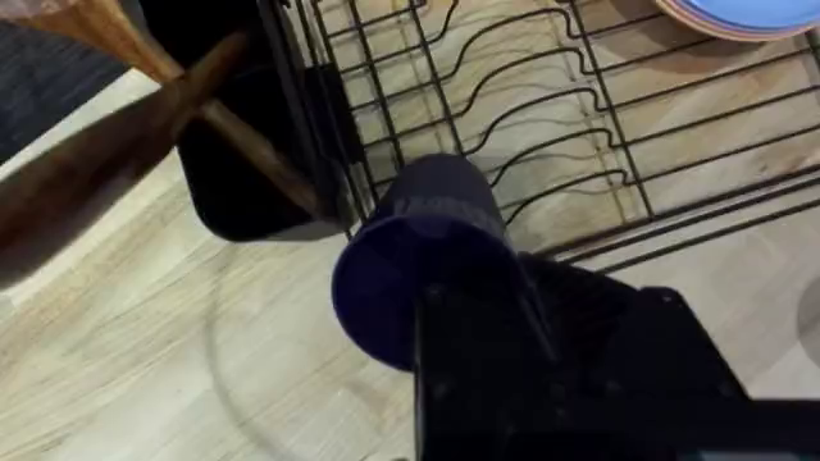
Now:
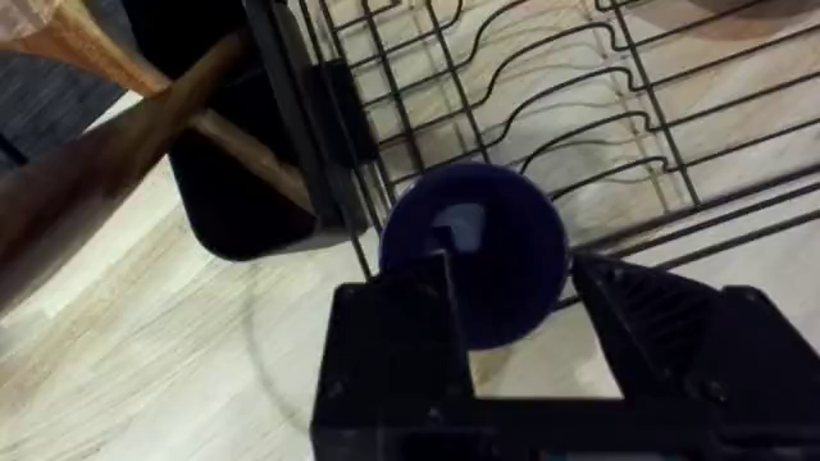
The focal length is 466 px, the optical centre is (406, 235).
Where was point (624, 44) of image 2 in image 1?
[591, 69]
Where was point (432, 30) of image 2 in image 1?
[418, 44]
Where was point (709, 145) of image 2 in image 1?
[662, 163]
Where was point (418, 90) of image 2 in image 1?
[403, 98]
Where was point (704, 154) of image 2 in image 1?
[658, 170]
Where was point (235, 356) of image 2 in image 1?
[212, 347]
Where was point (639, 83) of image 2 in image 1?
[603, 105]
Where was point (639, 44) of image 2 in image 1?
[604, 70]
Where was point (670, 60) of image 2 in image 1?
[629, 86]
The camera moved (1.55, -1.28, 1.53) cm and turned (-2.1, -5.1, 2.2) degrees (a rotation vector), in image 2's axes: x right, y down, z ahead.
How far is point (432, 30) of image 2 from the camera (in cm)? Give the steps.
Match in image 1: (418, 44)
Lens distortion: small
Without the rotation = (418, 44) rotated by (2.1, 5.1, -2.2) degrees = (452, 21)
Shift in x = 452 - 432 = 20 px
Pixels from centre = 452 - 406 = 46 px
Depth = (focal length * move right - pixels from centre * move ahead) / shift = (466 * 1.55 - 46 * 1.53) / 20 = (722.3 - 70.38) / 20 = 651.92 / 20 = 32.6 cm
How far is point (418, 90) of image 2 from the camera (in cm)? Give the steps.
Match in image 1: (403, 98)
Lens distortion: small
Without the rotation = (403, 98) rotated by (2.1, 5.1, -2.2) degrees = (439, 78)
Shift in x = 439 - 418 = 21 px
Pixels from centre = 439 - 406 = 33 px
Depth = (focal length * move right - pixels from centre * move ahead) / shift = (466 * 1.55 - 33 * 1.53) / 21 = (722.3 - 50.49) / 21 = 671.81 / 21 = 32.0 cm
